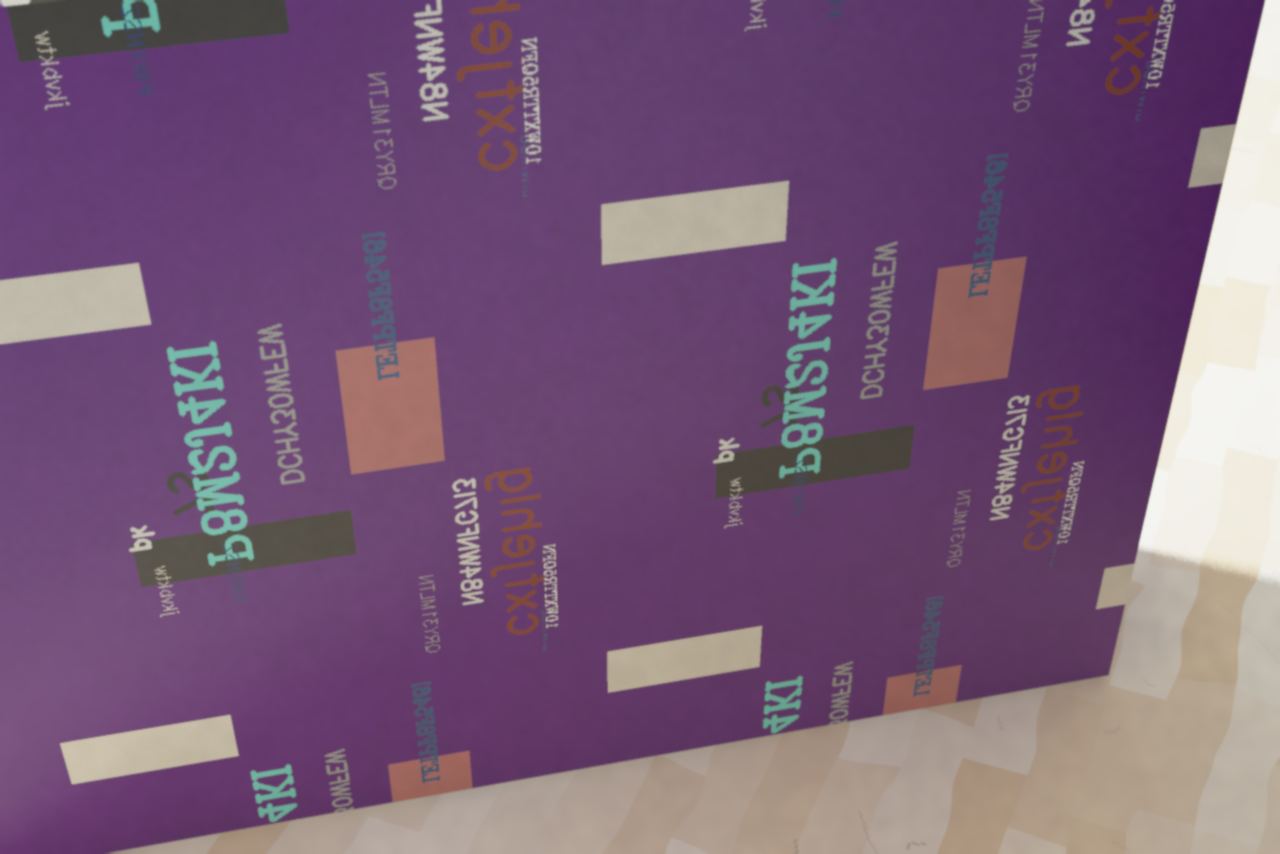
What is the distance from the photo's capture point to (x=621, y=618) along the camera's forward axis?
0.434 metres

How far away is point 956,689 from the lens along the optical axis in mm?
477

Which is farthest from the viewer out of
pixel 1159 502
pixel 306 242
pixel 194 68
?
pixel 1159 502

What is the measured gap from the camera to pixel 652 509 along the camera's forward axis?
41.4 centimetres

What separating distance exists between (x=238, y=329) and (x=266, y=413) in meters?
0.021

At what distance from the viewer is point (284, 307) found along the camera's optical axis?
14.16 inches

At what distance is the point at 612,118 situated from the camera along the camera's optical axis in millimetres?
350

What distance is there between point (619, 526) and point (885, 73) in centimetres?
11.6

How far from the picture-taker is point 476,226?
0.358m

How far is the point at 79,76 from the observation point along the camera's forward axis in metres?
0.321

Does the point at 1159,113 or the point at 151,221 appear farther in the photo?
the point at 1159,113

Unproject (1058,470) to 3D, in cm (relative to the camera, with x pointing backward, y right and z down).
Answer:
(-43.5, 9.4, 1.0)

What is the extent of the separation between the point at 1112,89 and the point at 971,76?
30mm

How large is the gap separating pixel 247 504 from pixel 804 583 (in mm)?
129

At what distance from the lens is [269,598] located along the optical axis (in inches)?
15.96

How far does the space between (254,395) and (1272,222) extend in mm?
400

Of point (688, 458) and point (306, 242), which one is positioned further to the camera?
point (688, 458)

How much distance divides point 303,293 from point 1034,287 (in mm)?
150

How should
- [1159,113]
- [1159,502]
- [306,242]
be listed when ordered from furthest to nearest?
[1159,502] → [1159,113] → [306,242]

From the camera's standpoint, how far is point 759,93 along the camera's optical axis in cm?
35.3

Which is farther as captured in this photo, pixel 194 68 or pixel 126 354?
pixel 126 354

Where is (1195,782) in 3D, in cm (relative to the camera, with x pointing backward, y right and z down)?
(-46.2, 13.3, 8.5)

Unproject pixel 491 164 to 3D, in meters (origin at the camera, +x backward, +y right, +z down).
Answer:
(-0.350, -0.027, -0.048)
